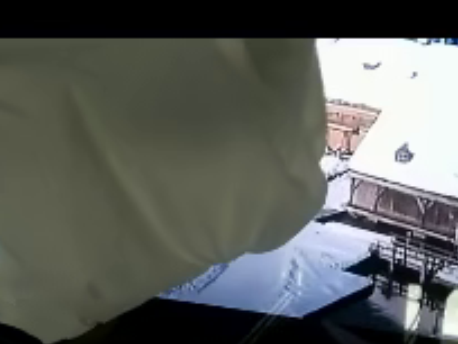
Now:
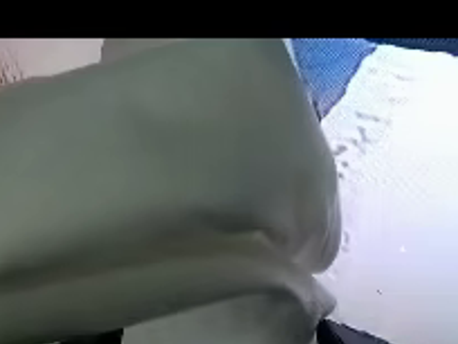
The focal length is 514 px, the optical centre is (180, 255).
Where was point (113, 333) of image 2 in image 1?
on the gripper
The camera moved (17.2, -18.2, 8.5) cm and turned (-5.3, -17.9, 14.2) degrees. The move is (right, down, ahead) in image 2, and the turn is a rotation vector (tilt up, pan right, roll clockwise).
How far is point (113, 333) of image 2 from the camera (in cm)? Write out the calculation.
Match in image 1: it moves with the camera, so can't triangulate
Depth ≈ 15.5 cm
